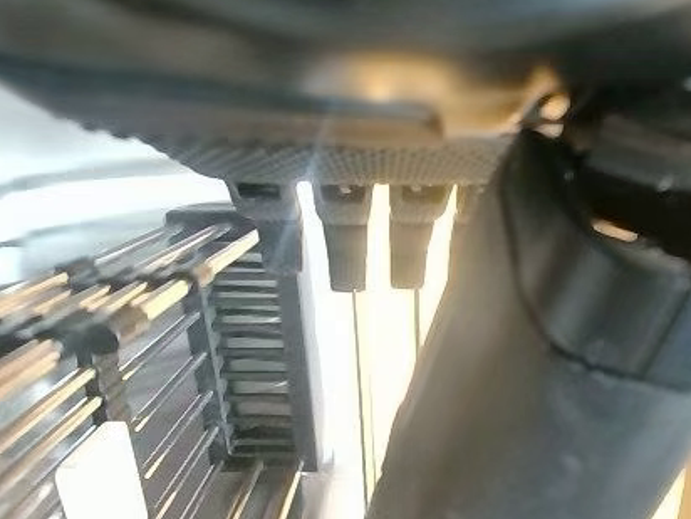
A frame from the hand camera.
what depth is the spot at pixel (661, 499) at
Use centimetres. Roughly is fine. 5
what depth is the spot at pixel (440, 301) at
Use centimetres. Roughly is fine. 6
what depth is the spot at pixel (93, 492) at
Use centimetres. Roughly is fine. 25
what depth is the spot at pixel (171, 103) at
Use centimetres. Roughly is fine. 7
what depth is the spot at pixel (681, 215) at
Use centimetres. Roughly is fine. 5
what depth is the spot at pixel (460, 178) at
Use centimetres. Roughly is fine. 8
